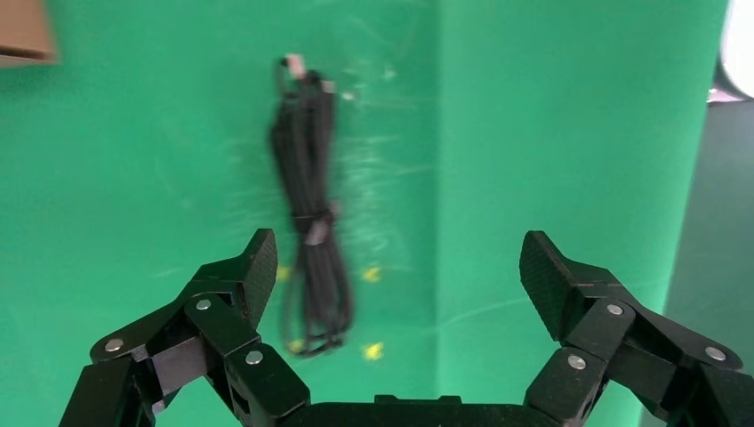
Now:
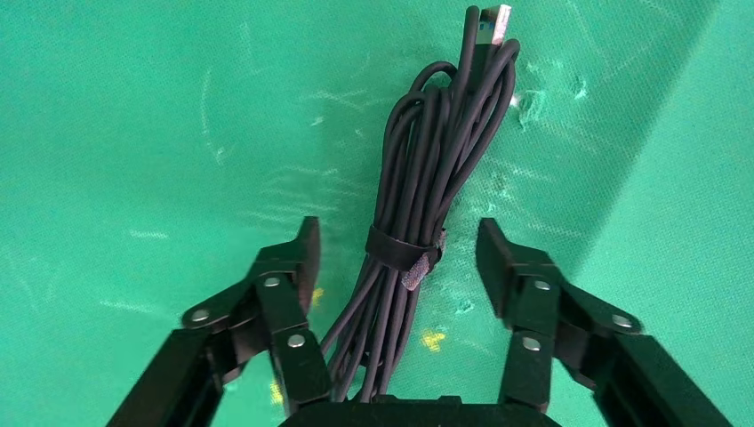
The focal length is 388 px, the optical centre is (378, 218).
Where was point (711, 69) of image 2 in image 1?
[463, 25]
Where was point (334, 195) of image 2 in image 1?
[266, 202]
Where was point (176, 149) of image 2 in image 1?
[159, 210]
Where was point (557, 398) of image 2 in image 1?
[474, 284]
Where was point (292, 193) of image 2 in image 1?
[240, 210]
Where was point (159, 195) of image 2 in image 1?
[162, 243]
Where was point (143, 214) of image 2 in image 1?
[157, 259]
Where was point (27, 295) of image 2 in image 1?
hidden
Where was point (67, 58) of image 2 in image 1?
[74, 179]
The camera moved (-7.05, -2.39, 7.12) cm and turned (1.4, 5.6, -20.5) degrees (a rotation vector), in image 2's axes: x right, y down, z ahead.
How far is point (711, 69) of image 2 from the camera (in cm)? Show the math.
Match in image 1: (463, 25)
Lens distortion: small
Without the rotation = (463, 25) rotated by (-1.4, -5.6, 20.5) degrees = (482, 75)
Disparity in x = 482 - 711 = -229 px
Pixels from centre = 482 - 378 = 104 px
Depth = (focal length · move right - pixels from centre · move ahead) / disparity = (388 · (-7.05) - 104 · 7.12) / (-229) = (-2735.4 - 740.48) / (-229) = -3475.88 / (-229) = 15.2 cm
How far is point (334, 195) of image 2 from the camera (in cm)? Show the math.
Match in image 1: (266, 202)
Lens distortion: small
Without the rotation = (266, 202) rotated by (-1.4, -5.6, 20.5) degrees = (236, 165)
Disparity in x = 236 - 334 = -98 px
Pixels from centre = 236 - 378 = -142 px
Depth = (focal length · move right - pixels from centre · move ahead) / disparity = (388 · (-7.05) - (-142) · 7.12) / (-98) = (-2735.4 - (-1011.04)) / (-98) = -1724.36 / (-98) = 17.6 cm
